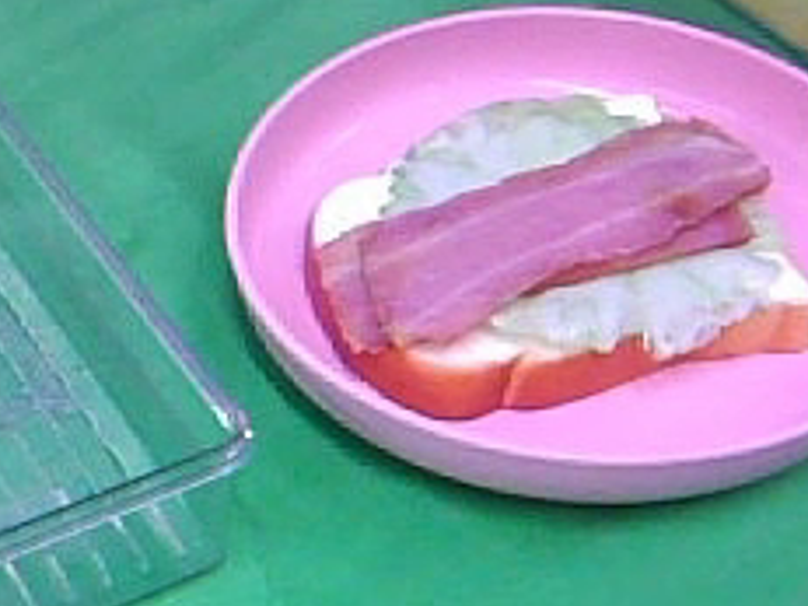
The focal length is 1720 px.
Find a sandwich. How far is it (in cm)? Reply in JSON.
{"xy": [554, 250], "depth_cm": 50.1}
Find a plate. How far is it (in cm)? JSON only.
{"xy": [704, 425], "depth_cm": 49.4}
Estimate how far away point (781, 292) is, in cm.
50.2
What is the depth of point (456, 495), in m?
0.48
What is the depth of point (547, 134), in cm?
54.1
